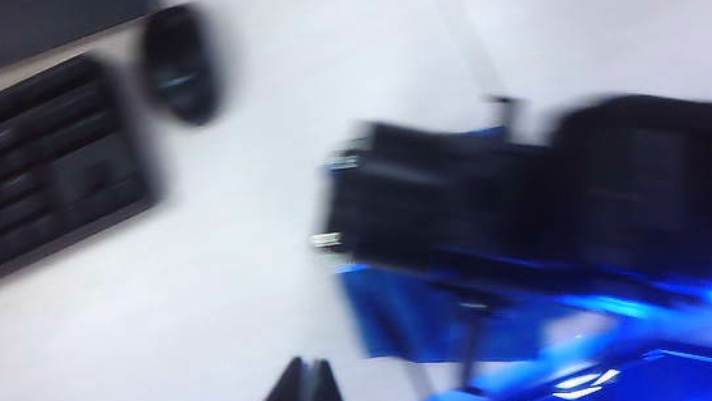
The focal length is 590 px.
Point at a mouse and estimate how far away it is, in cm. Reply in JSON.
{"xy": [183, 62], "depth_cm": 47.3}
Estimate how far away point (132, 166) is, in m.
0.46
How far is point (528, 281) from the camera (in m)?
0.22
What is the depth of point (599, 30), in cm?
47.4
